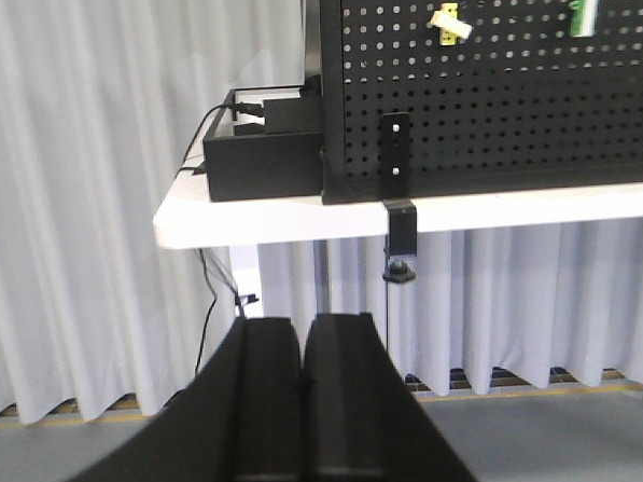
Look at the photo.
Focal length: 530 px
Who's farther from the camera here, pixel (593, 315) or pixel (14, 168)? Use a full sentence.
Between pixel (14, 168) and pixel (593, 315), the one that lies farther from the camera is pixel (593, 315).

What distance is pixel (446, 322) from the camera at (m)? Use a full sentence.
Pixel (446, 322) has a depth from the camera of 1.45 metres.

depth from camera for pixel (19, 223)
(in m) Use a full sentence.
Relative to the camera, pixel (19, 223) sits at a depth of 1.33 metres.

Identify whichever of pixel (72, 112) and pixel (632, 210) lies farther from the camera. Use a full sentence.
Out of pixel (72, 112) and pixel (632, 210), the one further from the camera is pixel (72, 112).

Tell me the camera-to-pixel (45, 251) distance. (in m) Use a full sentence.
Pixel (45, 251) appears at a camera distance of 1.30 metres.

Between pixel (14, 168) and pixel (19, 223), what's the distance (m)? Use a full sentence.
Going straight from pixel (14, 168) to pixel (19, 223) covers 0.15 metres.

